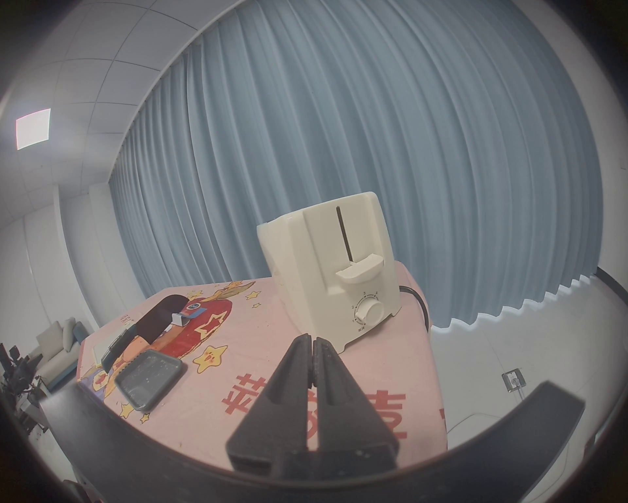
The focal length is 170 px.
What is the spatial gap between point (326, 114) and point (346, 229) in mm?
867

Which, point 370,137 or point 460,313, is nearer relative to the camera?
point 370,137

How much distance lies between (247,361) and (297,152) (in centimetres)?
90.4

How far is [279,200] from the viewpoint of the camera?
91.8cm

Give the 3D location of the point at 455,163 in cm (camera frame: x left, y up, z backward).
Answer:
(-66.8, 41.8, -60.4)

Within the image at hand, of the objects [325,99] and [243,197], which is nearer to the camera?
[325,99]

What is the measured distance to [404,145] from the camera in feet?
2.180

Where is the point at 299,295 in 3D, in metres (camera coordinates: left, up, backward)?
(0.014, -0.043, -0.161)

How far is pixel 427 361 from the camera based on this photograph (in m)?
0.125

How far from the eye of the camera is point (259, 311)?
311 millimetres

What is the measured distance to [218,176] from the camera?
1.035 metres

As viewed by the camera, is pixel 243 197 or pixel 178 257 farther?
pixel 178 257

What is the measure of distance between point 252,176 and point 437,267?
1170mm

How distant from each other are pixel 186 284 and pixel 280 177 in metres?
1.604

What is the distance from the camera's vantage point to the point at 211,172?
101.7 cm

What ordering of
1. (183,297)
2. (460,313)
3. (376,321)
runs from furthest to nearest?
(460,313) → (183,297) → (376,321)

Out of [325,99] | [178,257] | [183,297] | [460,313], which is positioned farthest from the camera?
[178,257]

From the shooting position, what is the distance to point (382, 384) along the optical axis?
4.79 inches

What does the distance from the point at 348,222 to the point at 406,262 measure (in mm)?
832

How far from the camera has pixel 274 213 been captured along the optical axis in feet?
3.157

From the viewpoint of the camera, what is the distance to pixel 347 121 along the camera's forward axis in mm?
680

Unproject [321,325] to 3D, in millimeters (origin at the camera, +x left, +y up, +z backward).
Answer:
(-7, -74, -161)

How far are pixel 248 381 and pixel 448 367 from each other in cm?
107.7
